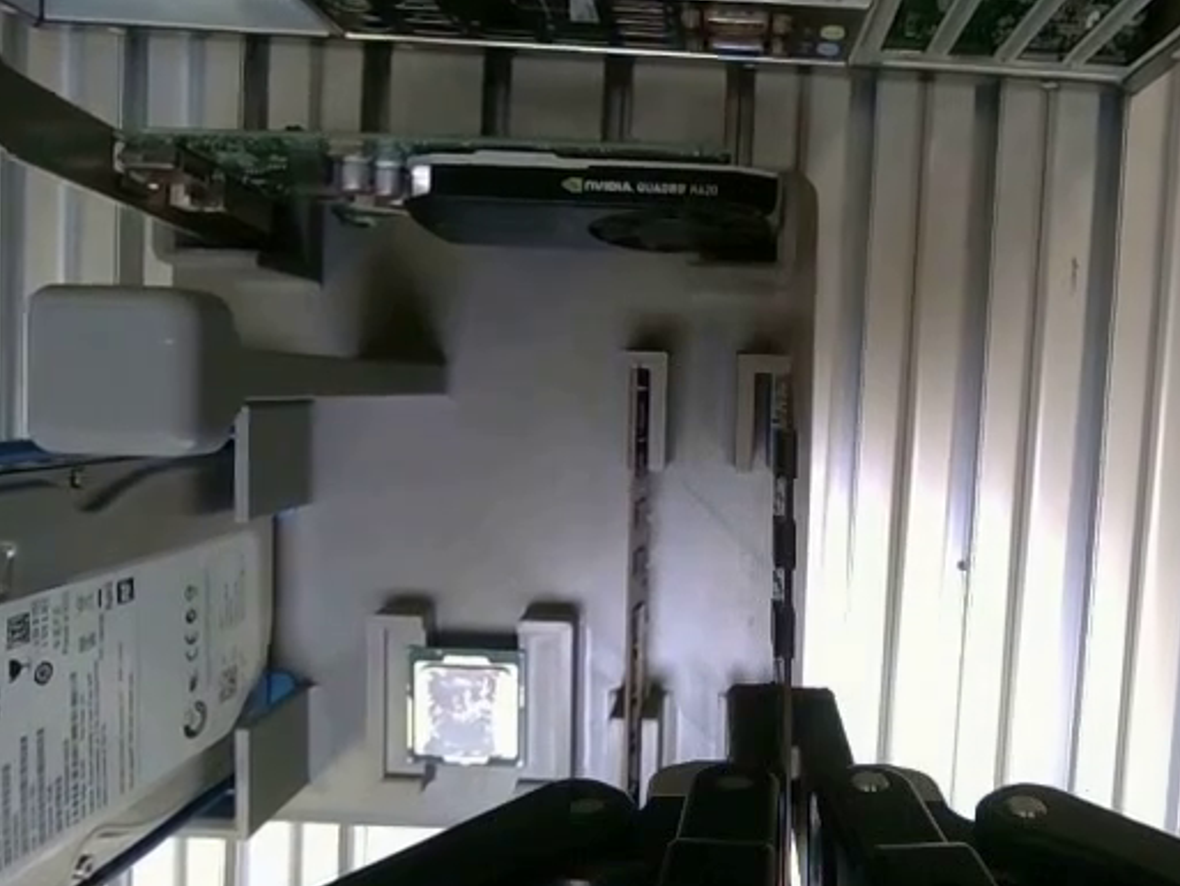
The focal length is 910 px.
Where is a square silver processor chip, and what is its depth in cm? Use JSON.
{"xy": [465, 689], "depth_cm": 28.3}
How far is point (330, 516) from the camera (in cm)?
29.1
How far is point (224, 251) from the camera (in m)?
0.252
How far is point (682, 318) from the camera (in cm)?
28.7
